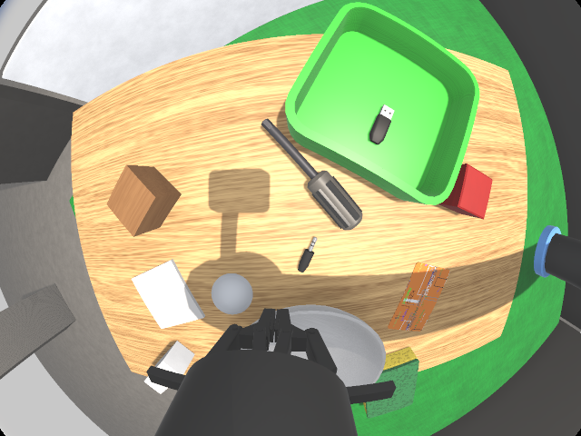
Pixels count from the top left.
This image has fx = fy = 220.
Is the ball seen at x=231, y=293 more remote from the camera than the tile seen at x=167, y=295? No
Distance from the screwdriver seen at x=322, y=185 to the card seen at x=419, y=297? 6.8 in
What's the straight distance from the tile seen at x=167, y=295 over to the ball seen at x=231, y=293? 4.0 in
